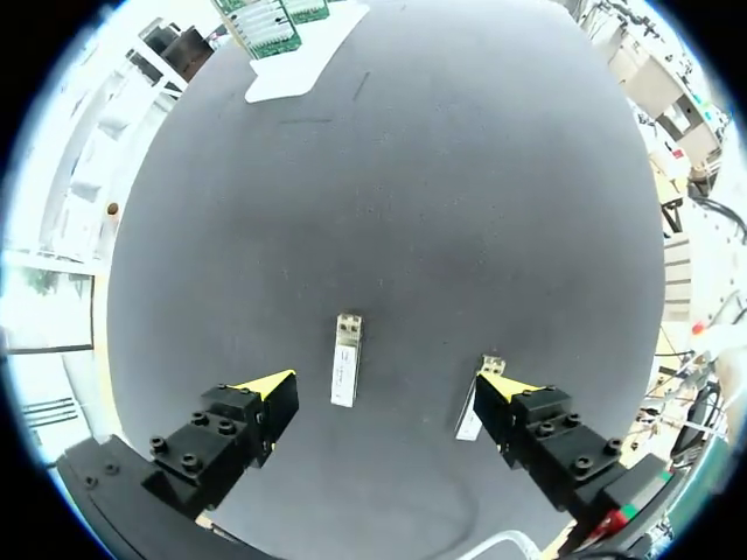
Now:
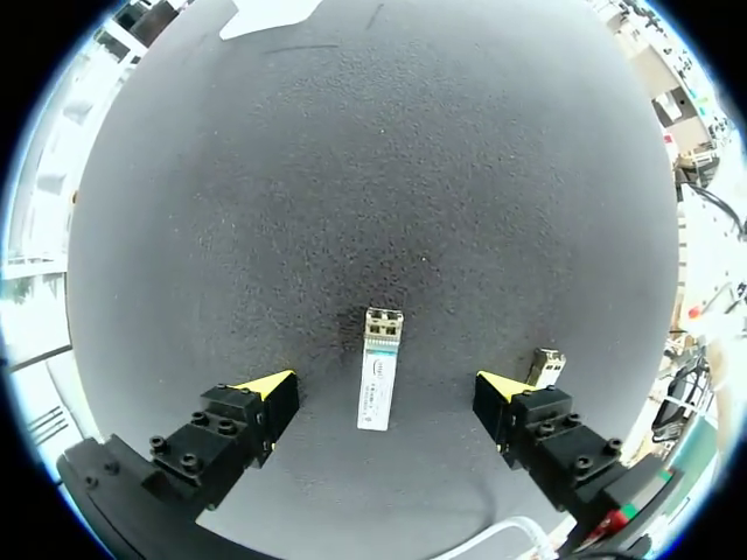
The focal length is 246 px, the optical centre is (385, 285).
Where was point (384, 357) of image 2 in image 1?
[349, 348]
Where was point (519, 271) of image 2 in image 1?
[459, 291]
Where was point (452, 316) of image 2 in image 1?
[402, 324]
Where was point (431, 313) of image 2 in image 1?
[386, 321]
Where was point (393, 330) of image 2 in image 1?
[356, 329]
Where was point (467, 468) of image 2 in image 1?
[425, 459]
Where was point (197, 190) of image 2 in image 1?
[233, 228]
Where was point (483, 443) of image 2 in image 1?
[437, 436]
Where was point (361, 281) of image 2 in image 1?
[339, 297]
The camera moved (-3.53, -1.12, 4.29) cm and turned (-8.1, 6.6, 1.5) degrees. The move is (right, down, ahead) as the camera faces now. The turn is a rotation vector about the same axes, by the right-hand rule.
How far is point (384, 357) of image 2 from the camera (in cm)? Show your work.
In image 1: (349, 348)
Lens distortion: small
With the camera's turn undone = (349, 348) rotated by (8.1, -6.6, -1.5) degrees = (322, 314)
Disparity in x = 322 - 384 = -62 px
Pixels from centre = 322 - 385 = -63 px
Depth = (focal length × move right - pixels from centre × move ahead) / disparity = (246 × (-3.53) - (-63) × 4.29) / (-62) = (-868.38 - (-270.27)) / (-62) = -598.11 / (-62) = 9.6 cm
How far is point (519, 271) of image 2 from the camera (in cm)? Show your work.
In image 1: (459, 291)
Lens distortion: too large to triangulate
Estimated depth ≈ 10.3 cm
